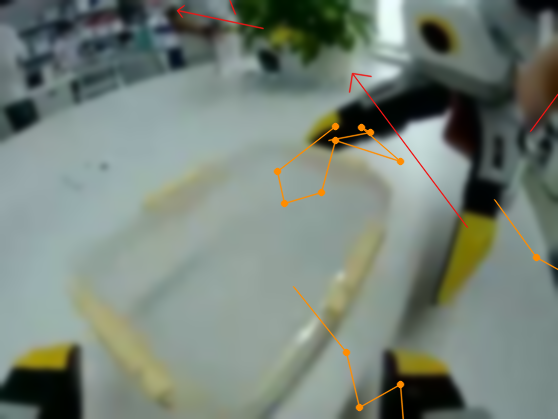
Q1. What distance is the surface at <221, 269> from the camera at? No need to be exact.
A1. Estimated at 20 cm.

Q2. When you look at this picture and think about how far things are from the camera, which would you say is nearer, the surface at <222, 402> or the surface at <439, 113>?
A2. the surface at <222, 402>

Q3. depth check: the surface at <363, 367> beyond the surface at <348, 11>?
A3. No.

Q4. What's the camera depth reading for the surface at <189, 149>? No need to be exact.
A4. Estimated at 37 cm.

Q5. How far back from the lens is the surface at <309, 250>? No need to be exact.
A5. The camera is 22 cm from the surface at <309, 250>.

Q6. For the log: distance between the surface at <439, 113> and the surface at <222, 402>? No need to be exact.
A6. It's about 25 cm.

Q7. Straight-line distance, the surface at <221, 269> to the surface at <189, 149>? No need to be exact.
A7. Around 23 cm.

